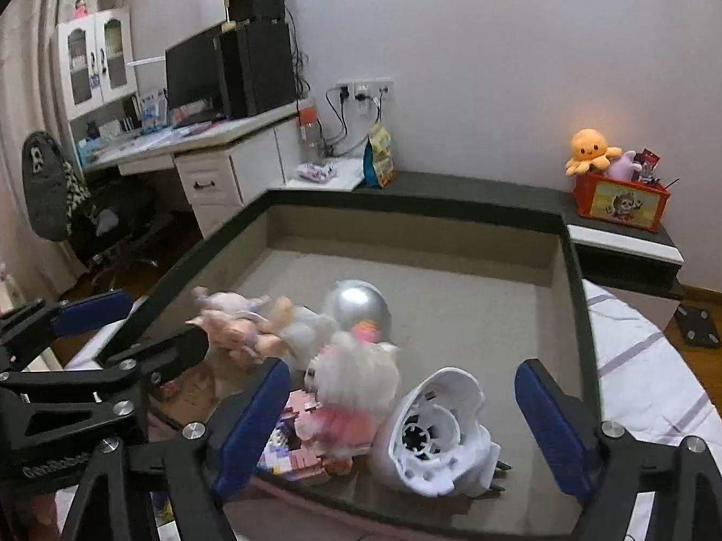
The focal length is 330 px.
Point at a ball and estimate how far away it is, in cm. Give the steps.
Location: (359, 309)
Opposite edges: (325, 298), (390, 315)
Apparent span = sqrt((390 - 325)^2 + (315 - 298)^2) = 67 px
Actual span ≈ 3.5 cm
Distance = focal length * actual span / apparent span = 330 * 3.5 / 67 = 17.2 cm
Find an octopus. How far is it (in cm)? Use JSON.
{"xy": [590, 150], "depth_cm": 86.6}
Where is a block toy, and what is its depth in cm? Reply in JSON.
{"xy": [309, 467], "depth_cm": 12.7}
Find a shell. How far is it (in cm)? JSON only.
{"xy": [440, 432], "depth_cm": 12.6}
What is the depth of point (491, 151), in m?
1.14
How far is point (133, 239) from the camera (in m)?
1.33
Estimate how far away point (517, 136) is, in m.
1.07
